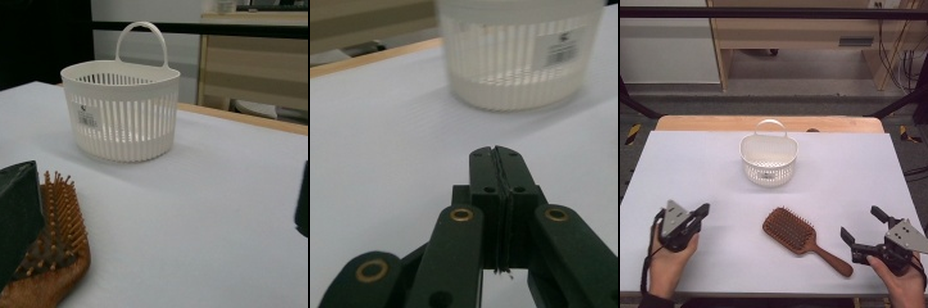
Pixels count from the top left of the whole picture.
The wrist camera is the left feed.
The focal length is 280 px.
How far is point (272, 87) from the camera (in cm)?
138.4
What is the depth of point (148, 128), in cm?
33.5
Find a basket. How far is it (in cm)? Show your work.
Pixel: (121, 109)
Endpoints: (68, 106), (179, 83)
Apparent span = sqrt((179 - 68)^2 + (106 - 83)^2) = 113 px
Actual span ≈ 13.8 cm
Depth = focal length * actual span / apparent span = 280 * 13.8 / 113 = 34.2 cm
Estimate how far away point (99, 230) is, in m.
0.25
